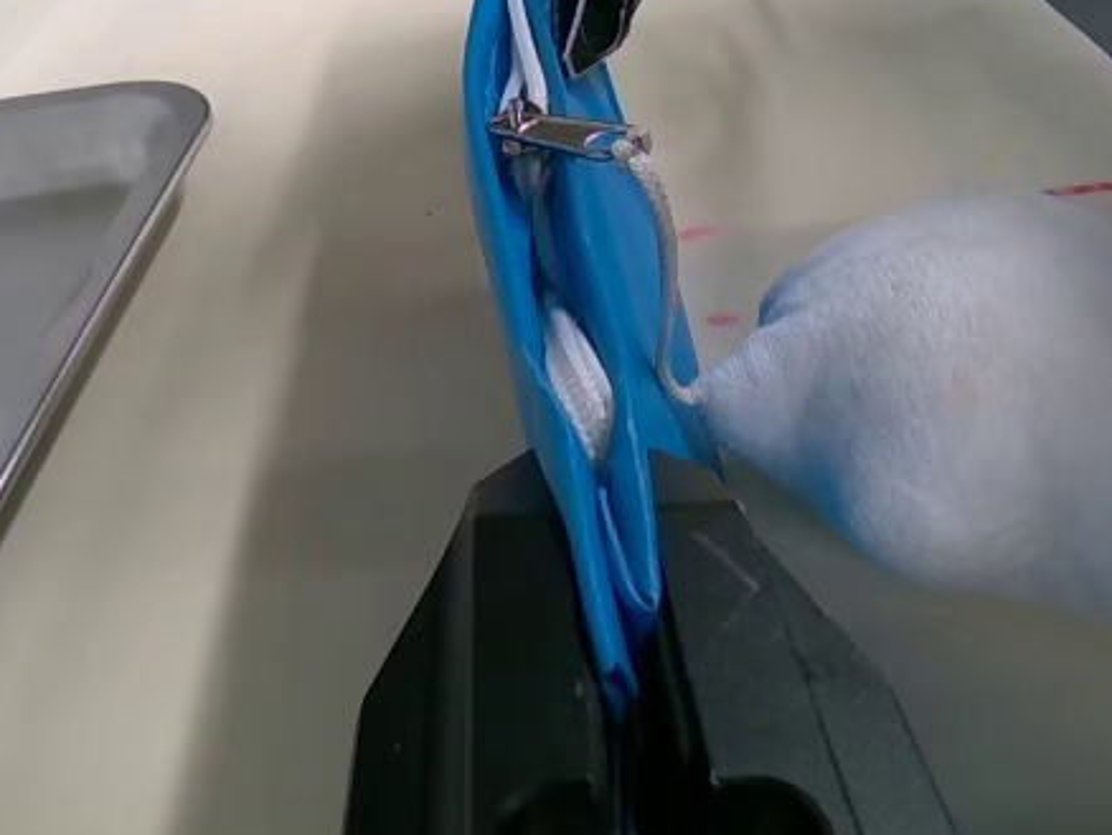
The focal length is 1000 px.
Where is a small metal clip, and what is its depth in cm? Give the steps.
Location: (521, 125)
Edge pixels: (491, 125), (648, 135)
Span in pixels = sqrt((648 - 491)^2 + (135 - 125)^2) = 157 px
True span: about 1.6 cm
Distance from the camera = focal length * true span / span in pixels = 1000 * 1.6 / 157 = 10.2 cm
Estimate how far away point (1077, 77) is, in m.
0.27
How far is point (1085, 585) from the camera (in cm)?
13.1
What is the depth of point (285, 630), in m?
0.17
